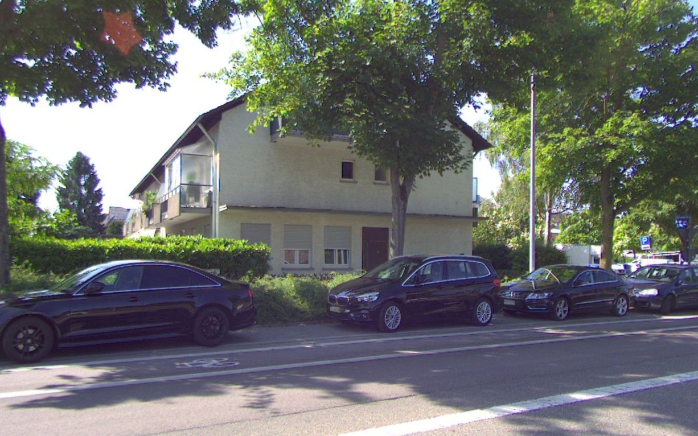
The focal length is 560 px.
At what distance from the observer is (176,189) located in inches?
895

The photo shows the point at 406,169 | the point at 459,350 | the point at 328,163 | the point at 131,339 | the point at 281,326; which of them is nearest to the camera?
the point at 459,350

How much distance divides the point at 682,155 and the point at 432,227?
9675mm

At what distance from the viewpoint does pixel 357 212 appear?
77.8ft

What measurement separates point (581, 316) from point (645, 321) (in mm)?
1582

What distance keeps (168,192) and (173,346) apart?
1670 centimetres

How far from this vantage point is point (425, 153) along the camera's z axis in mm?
15684

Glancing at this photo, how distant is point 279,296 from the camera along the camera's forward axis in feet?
43.3

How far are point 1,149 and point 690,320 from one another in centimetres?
1586

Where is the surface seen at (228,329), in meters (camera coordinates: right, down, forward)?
(-2.14, 1.89, 9.65)

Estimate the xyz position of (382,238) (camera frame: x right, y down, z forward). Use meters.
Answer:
(1.39, 0.89, 24.67)

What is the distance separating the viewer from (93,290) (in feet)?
27.6

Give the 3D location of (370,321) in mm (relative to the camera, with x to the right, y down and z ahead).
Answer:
(472, 2274, 12777)

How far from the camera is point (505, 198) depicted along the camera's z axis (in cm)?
3255

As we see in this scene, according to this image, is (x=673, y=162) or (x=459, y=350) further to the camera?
(x=673, y=162)

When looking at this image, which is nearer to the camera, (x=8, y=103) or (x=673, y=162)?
(x=8, y=103)

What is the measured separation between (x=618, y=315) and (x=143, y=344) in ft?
40.8

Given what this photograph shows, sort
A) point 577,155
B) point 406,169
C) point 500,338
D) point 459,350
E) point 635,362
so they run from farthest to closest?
point 577,155 → point 406,169 → point 500,338 → point 459,350 → point 635,362

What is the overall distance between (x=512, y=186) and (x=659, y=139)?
37.2 ft

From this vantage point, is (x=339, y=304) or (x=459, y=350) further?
(x=339, y=304)

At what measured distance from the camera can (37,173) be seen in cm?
1379

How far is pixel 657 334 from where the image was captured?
37.0 feet

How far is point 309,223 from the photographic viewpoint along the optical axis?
76.2 feet
